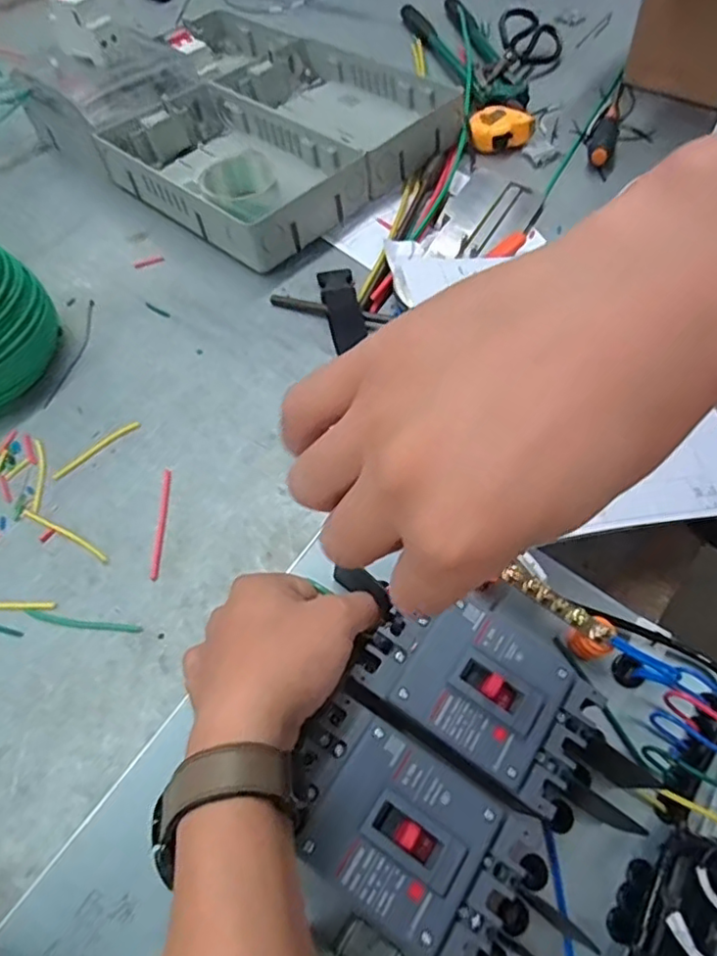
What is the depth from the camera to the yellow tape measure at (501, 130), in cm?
77.4
